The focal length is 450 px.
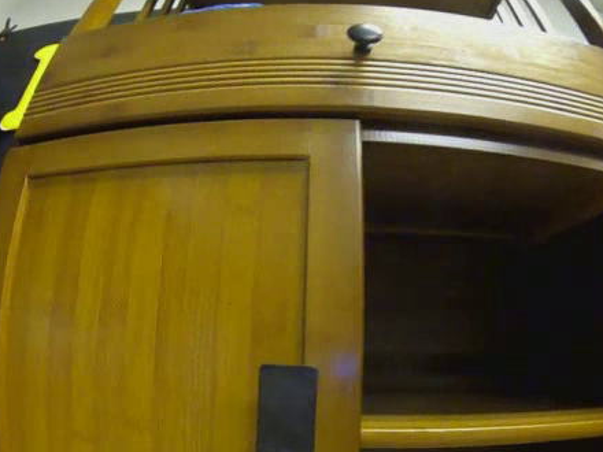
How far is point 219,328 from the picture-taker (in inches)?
10.13

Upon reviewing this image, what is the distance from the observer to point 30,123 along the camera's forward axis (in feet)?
1.05

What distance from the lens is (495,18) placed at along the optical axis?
27.84 inches

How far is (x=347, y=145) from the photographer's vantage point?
297mm

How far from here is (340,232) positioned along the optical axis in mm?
275

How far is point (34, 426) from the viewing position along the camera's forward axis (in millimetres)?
232

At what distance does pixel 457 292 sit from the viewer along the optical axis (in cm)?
65.4

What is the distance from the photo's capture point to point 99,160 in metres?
0.30

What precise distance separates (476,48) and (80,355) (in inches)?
16.16

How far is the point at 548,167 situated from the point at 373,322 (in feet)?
1.30

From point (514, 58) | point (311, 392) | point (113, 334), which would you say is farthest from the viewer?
point (514, 58)

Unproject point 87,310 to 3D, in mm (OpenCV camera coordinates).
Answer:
(-143, 57, 262)

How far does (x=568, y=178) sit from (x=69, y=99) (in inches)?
17.09

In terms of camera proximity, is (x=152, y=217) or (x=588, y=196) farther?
(x=588, y=196)

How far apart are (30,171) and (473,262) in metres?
0.62

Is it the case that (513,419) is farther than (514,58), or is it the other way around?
(514,58)

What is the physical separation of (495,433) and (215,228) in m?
0.24

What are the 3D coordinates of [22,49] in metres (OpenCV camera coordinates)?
(-0.734, -0.604, 0.935)

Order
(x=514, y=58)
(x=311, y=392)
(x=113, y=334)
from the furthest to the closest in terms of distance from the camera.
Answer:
(x=514, y=58)
(x=113, y=334)
(x=311, y=392)

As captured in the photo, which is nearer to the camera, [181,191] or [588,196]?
[181,191]

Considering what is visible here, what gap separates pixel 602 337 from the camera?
14.62 inches

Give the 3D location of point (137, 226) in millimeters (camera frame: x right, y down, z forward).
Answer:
(-109, -3, 281)

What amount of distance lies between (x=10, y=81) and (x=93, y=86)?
83.6cm
